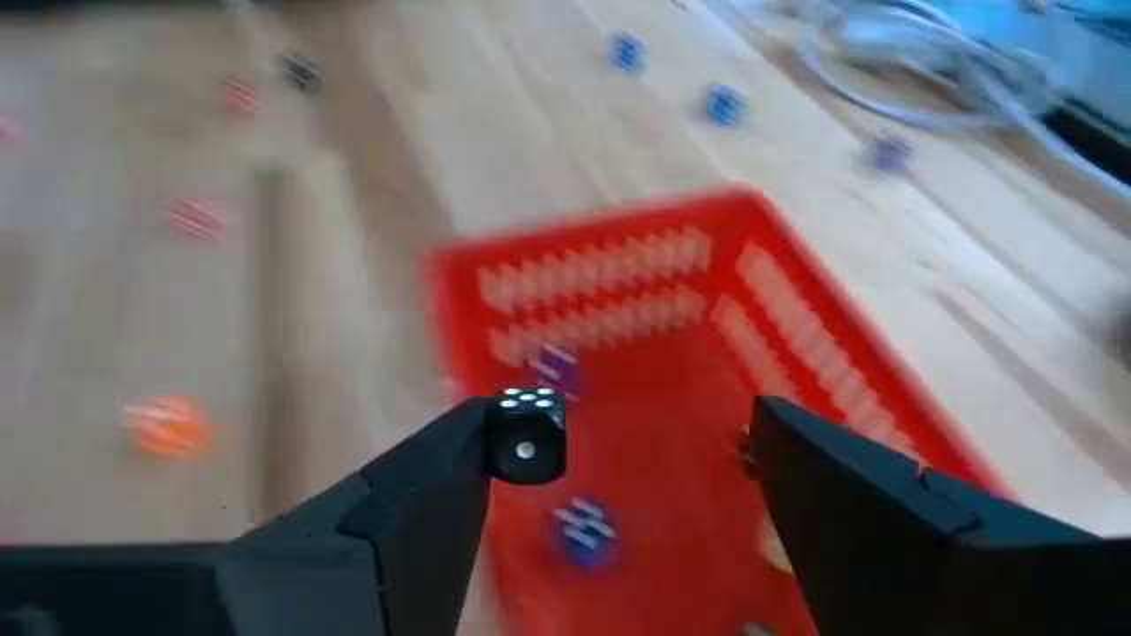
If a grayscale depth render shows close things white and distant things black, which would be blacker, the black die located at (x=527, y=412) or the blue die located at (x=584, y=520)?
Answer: the blue die
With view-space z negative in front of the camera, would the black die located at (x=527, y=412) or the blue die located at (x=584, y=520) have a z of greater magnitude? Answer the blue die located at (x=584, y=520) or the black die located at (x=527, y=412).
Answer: the blue die
